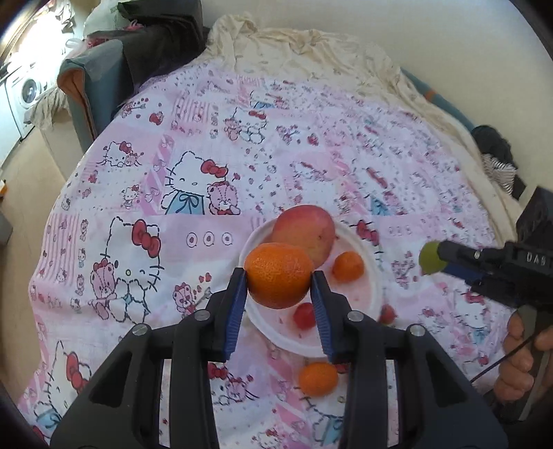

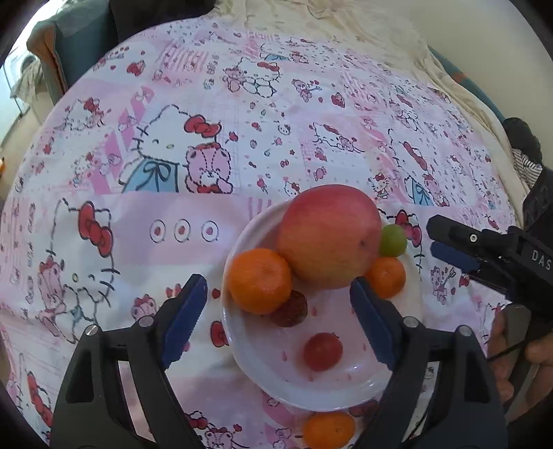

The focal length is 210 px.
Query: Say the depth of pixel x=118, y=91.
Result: 17.3 centimeters
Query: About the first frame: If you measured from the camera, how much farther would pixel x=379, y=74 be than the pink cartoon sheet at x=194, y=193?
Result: 69.6 centimeters
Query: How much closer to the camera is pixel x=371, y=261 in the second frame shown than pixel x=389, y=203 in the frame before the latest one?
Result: 23.7 centimeters
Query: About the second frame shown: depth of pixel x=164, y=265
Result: 15.0 centimeters
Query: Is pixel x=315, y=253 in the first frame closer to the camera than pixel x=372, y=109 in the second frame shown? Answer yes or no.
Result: Yes
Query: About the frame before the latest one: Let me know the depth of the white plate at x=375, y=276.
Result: 27.7 centimeters
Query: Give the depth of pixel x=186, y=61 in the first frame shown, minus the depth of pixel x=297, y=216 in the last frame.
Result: 52.1 centimeters
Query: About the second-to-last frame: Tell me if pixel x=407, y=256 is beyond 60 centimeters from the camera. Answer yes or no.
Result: No
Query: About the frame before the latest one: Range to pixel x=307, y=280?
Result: 11.8 centimeters
